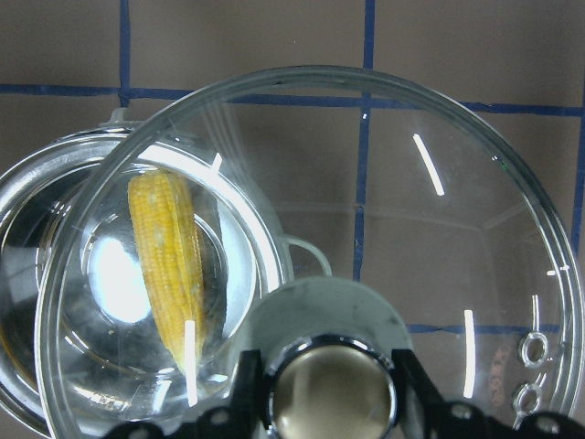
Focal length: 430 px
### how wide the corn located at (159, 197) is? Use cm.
4.5 centimeters.

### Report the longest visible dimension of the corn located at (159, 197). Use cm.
14.1 centimeters.

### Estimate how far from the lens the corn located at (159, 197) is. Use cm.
33.2 centimeters.

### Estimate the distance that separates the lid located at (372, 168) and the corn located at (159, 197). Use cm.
21.8 centimeters.

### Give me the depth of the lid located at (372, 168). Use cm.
44.0 centimeters.

